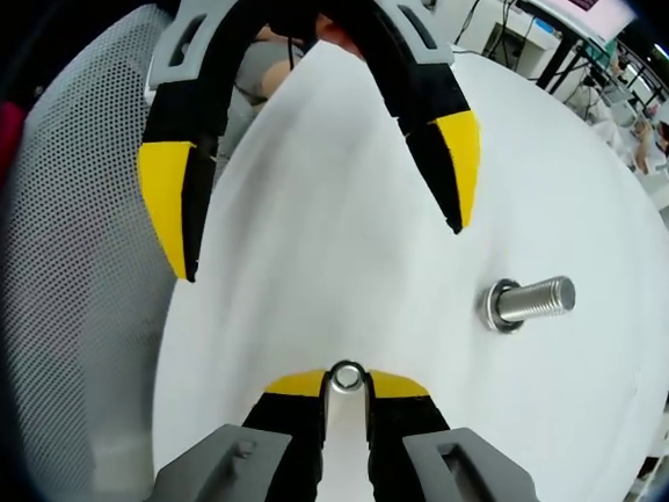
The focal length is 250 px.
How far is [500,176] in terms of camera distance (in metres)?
0.174

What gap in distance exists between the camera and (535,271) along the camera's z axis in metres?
0.148

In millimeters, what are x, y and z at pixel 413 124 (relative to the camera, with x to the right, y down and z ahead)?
(31, -51, 87)

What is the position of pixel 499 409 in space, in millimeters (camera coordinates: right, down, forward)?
(117, 110, 118)

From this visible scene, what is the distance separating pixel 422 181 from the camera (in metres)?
0.170

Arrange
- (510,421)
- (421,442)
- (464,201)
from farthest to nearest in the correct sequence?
(510,421) > (464,201) > (421,442)

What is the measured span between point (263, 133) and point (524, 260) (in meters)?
0.236

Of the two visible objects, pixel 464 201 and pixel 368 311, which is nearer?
pixel 464 201

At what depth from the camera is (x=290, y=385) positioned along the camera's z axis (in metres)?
0.084

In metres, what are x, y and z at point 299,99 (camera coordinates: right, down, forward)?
(-0.033, -0.144, 0.200)

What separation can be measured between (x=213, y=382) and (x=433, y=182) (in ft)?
0.550

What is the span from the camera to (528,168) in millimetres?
179

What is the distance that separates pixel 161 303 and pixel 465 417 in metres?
0.267

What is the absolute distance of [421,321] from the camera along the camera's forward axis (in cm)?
14.0

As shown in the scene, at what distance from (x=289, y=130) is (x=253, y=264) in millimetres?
116

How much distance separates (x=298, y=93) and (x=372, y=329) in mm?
219

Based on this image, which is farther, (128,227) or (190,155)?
(128,227)

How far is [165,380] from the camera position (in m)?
0.127

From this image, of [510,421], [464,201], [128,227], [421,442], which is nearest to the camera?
[421,442]

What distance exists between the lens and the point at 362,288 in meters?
0.147

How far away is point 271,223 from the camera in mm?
160

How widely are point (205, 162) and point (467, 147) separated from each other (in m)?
0.097

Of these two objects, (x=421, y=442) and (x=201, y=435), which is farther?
(x=201, y=435)
